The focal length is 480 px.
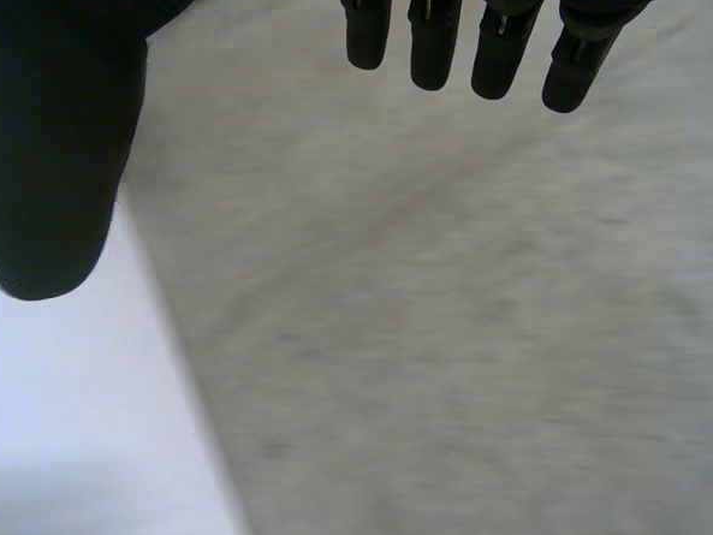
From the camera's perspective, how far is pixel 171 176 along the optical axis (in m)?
0.74

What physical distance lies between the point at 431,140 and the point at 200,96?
0.40m

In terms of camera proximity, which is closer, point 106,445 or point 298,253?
point 106,445

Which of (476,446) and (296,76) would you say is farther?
(296,76)

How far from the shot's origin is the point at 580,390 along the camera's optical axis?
21.08 inches

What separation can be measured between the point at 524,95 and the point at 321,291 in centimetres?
40.0

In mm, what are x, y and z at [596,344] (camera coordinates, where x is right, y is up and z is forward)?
(275, -88, 548)

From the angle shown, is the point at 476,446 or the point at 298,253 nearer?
the point at 476,446

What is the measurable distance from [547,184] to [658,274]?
0.17 meters

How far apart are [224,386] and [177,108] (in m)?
0.48

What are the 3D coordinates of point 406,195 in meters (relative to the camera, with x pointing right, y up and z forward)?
(0.070, 0.100, 0.655)

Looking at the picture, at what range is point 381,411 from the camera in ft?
1.86

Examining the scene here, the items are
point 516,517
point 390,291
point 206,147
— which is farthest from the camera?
point 206,147

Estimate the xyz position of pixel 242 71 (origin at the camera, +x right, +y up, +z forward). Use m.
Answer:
(-0.194, 0.333, 0.790)

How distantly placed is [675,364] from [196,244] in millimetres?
625

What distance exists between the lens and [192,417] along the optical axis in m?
0.59

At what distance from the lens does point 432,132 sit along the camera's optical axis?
26.77 inches

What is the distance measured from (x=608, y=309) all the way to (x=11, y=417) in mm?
587

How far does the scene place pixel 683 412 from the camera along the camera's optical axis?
51.0cm

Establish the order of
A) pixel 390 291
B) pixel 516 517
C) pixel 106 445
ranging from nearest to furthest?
pixel 106 445
pixel 516 517
pixel 390 291

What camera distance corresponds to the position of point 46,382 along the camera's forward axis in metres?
0.38

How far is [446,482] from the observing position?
53.0 centimetres

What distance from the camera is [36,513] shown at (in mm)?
308
